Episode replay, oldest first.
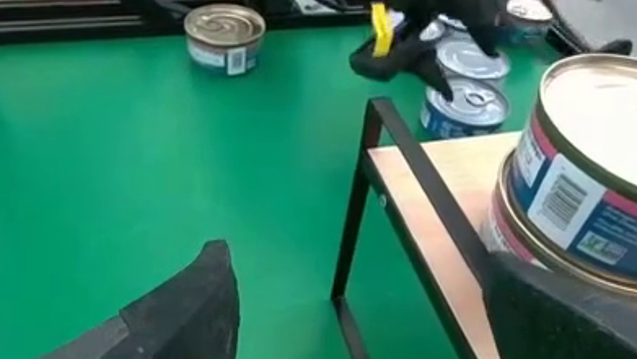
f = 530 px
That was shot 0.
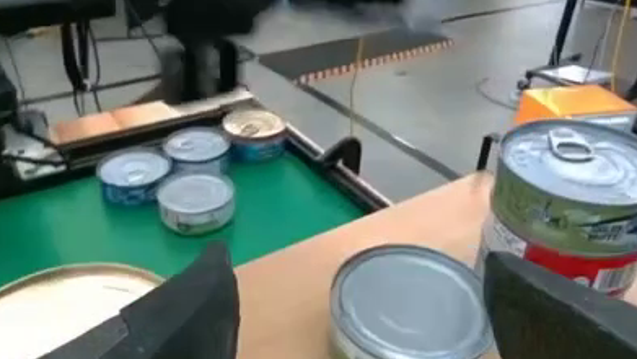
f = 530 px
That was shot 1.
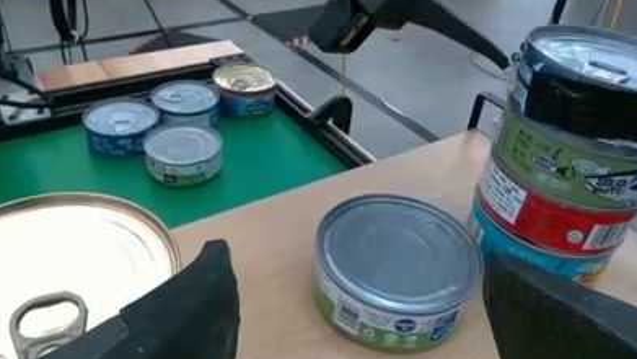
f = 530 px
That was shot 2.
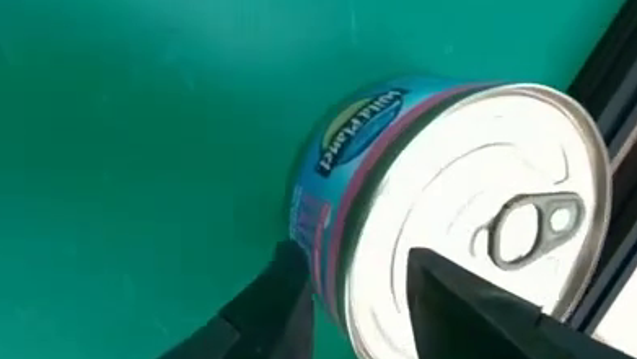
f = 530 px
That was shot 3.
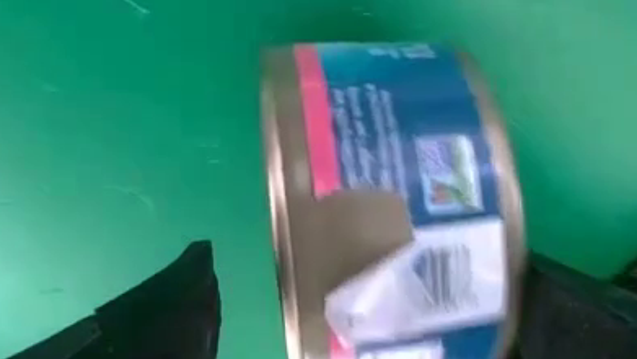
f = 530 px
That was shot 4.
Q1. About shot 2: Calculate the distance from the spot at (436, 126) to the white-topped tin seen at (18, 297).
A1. 2.375 m

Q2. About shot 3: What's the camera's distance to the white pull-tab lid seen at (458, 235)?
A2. 0.138 m

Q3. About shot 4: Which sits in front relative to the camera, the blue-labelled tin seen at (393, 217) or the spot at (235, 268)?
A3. The blue-labelled tin seen at (393, 217)

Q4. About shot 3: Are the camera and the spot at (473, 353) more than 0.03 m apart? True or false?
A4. True

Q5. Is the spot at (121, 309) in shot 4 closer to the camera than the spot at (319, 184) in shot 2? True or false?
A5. True

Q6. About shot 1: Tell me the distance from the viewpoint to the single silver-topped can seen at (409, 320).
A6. 0.258 m

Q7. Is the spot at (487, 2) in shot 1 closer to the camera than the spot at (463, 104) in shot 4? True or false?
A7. False

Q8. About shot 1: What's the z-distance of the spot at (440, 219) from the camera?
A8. 0.384 m

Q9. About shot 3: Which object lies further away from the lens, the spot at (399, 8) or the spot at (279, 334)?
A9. The spot at (399, 8)

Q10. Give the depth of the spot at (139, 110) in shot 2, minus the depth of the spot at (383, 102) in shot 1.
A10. -2.283 m

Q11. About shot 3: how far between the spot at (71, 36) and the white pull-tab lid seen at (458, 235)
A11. 0.106 m

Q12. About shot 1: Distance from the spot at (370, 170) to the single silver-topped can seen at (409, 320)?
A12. 2.062 m

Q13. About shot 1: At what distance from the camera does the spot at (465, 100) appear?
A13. 3.002 m

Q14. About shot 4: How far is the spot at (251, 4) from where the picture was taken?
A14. 0.150 m

